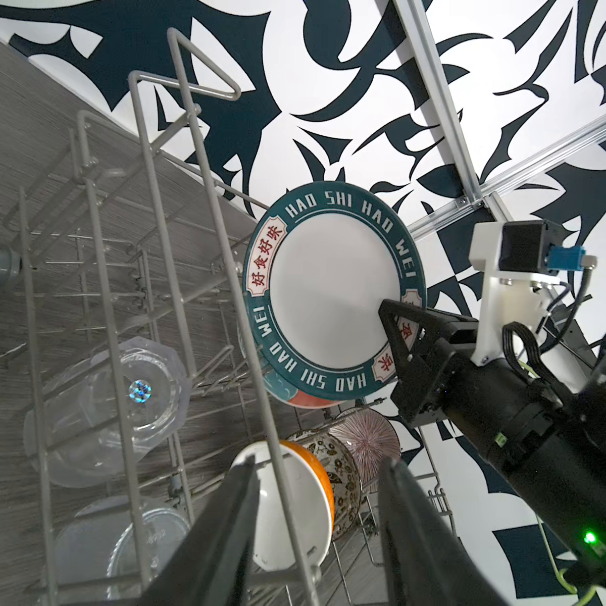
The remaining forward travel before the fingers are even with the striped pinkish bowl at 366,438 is 10.8 inches.
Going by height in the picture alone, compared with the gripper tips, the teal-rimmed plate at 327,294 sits higher.
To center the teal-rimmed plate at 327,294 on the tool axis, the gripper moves 0.6 inches to the right and 2.8 inches down.
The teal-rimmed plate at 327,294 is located 10.1 inches from the end effector's fingertips.
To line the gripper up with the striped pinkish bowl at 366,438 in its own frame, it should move 3.0 inches to the right and 11.8 inches down.
